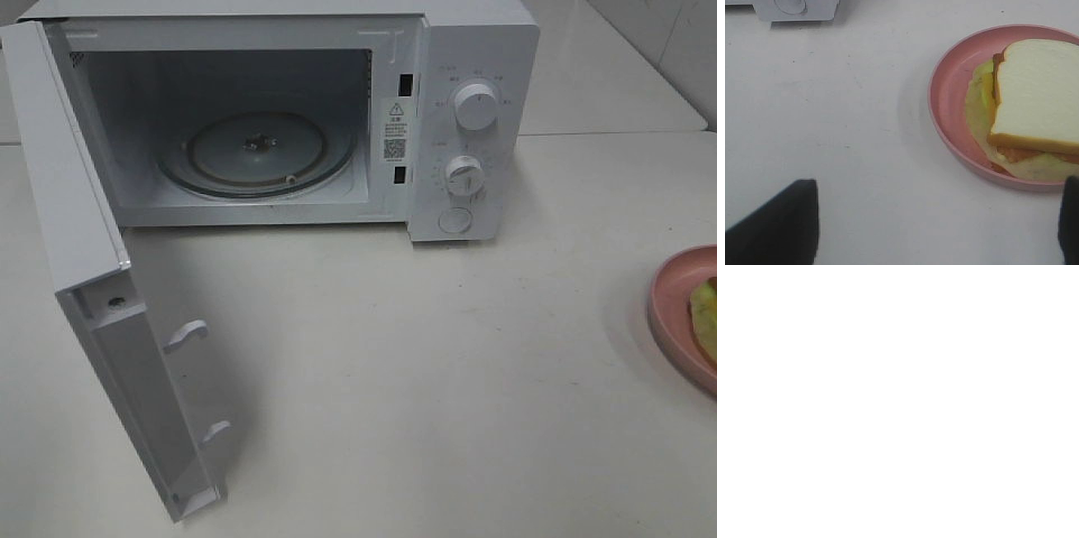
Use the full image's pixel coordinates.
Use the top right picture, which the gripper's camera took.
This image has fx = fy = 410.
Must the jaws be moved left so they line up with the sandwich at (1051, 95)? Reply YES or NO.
NO.
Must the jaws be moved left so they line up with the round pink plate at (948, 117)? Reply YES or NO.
NO.
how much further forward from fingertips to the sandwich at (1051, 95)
10.2 in in the pointing direction.
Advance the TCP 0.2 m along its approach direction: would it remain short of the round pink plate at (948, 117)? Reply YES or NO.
YES.
